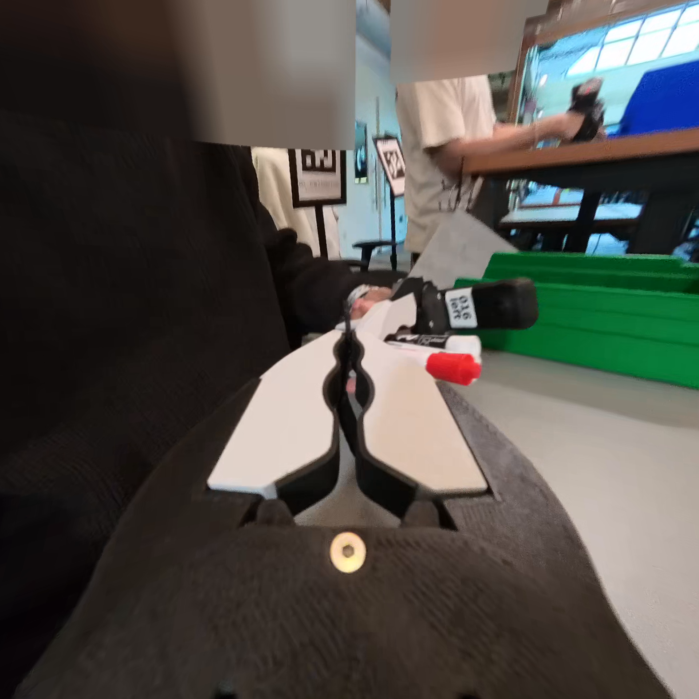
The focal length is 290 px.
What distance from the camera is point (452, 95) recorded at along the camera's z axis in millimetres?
789

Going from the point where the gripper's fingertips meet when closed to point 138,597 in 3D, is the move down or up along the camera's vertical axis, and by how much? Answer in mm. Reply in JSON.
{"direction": "down", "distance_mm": 45}

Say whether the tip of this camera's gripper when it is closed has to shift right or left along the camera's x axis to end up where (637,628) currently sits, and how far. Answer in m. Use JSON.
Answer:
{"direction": "right", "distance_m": 0.148}

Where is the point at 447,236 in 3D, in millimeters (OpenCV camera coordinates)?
(251, -289, 752)

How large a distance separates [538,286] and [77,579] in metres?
0.467

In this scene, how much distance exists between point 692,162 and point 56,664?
854 millimetres

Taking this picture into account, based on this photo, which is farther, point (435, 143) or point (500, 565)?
point (435, 143)

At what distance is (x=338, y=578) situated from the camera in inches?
1.86

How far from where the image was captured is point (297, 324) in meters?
0.442

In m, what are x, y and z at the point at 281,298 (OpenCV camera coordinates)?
(-0.102, -0.076, 0.436)

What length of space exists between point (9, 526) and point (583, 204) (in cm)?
190.1

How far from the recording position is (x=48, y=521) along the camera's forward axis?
0.540ft

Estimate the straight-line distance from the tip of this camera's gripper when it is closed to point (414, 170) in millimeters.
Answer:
1052

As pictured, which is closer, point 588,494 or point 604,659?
point 604,659

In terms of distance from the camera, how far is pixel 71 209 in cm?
18.7

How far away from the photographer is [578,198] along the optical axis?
3255 mm

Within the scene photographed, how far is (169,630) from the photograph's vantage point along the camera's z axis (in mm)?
42

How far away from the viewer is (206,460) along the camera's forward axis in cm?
7.0

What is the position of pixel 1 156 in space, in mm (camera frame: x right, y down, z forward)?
(-200, -111, 168)

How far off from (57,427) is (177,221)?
0.566 ft

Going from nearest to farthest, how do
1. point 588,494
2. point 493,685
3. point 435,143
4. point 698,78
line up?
point 493,685 < point 588,494 < point 698,78 < point 435,143

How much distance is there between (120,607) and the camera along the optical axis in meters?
0.046

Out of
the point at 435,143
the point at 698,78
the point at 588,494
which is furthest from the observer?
the point at 435,143

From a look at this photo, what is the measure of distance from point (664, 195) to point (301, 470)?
0.834 metres

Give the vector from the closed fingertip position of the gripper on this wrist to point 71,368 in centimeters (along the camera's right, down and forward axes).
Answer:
(-17.3, 1.9, 3.8)

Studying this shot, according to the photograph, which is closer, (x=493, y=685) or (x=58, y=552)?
(x=493, y=685)
